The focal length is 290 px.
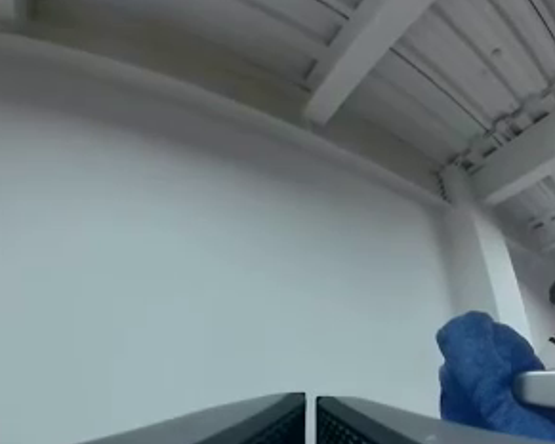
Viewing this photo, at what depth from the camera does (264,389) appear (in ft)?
3.67

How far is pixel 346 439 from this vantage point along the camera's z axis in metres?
0.07

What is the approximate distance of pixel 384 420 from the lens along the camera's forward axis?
72 millimetres

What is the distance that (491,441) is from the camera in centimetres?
4.9

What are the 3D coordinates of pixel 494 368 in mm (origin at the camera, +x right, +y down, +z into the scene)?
(162, 109, 161)

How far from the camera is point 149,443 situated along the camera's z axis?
6.2 cm

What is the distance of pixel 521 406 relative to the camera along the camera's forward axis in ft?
0.44

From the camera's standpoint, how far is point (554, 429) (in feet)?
0.35

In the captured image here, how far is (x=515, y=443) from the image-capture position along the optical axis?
4.5 cm

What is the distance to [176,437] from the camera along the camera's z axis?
2.57 inches
